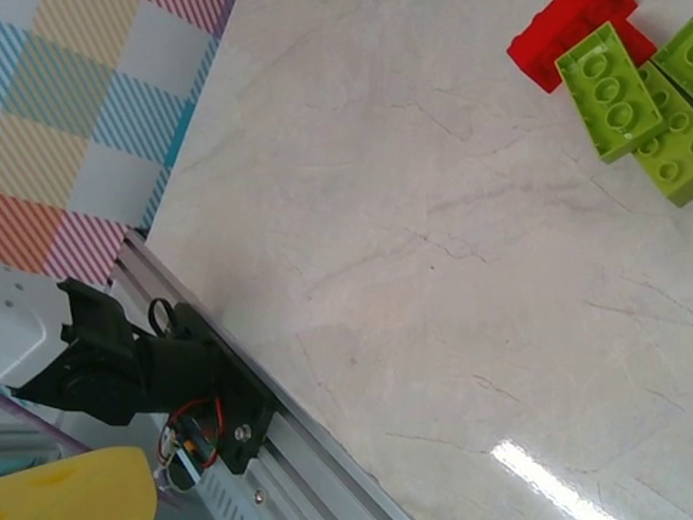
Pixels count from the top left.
With respect to the fingers, the loose green bricks is located on the right.
In the eye-in-hand camera, the up/down gap between the gripper's aim and the loose green bricks is 27 mm up.
The axial distance from the jaws to the loose green bricks is 197 mm.
